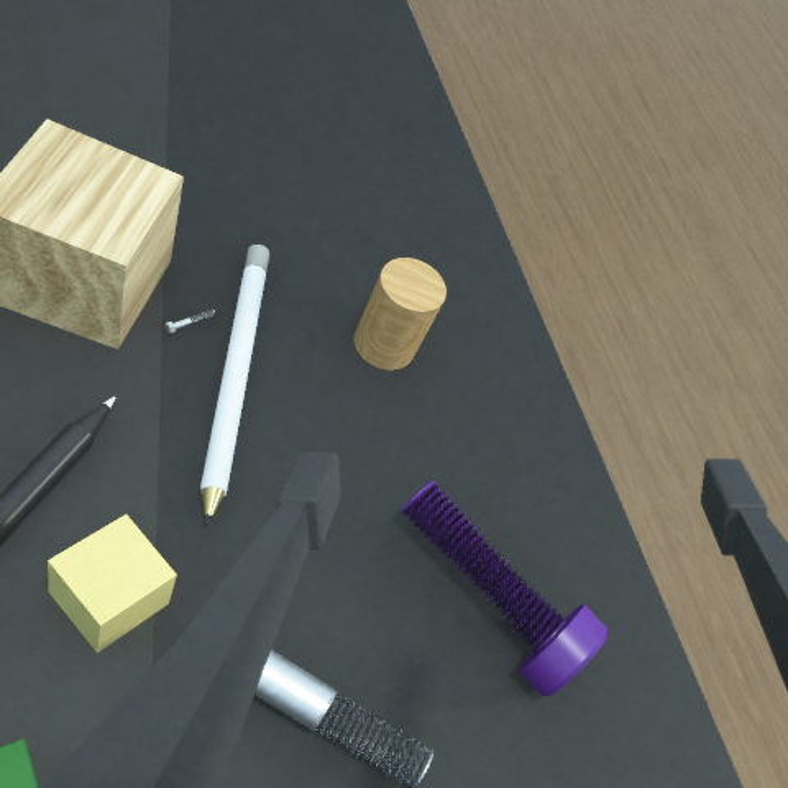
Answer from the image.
Prompt: need to line up on the block at x=110, y=581, how much each way
Answer in cm. No need to be exact. Say it as you would aloud.
Response: Left by fourteen centimetres; down by nine centimetres

Prompt: Does the pen at x=233, y=381 lie closer than 41 centimetres to the tips of the claw?
Response: Yes

Prompt: From fingertips to the bolt at x=189, y=320, what's the distance? Answer in cm. No need to be exact. Say it as you would aloud.
Response: Twenty-eight centimetres

Prompt: Looking at the image, how far left or right of the fingertips is the cube at x=84, y=233? Answer in cm. No need to be exact. Say it as you would aloud.
Response: Left by sixteen centimetres

Prompt: Calculate the gripper-frame translation, excluding approach, that aligns the gripper with pixel x=337, y=713. Answer in cm. No need to be exact. Say it as you would aloud.
Response: Left by six centimetres; down by fifteen centimetres

Prompt: For the gripper to line up with the bolt at x=542, y=626, what vertical move in the gripper frame is needed? Answer in cm. No need to be exact. Say it as you would aloud.
Response: Down by fourteen centimetres

Prompt: Would the tool's pointing direction hit within 3 centimetres of the cylinder?
Response: No

Prompt: Can you see if pixel x=128, y=572 is left of the fingertips?
Response: Yes

